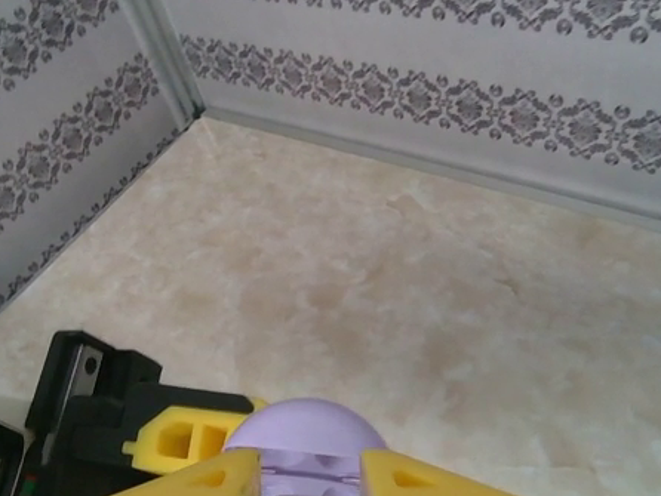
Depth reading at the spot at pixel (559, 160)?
62.1 cm.
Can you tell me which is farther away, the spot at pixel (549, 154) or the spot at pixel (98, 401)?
The spot at pixel (549, 154).
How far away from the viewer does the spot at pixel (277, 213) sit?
69.2 cm.
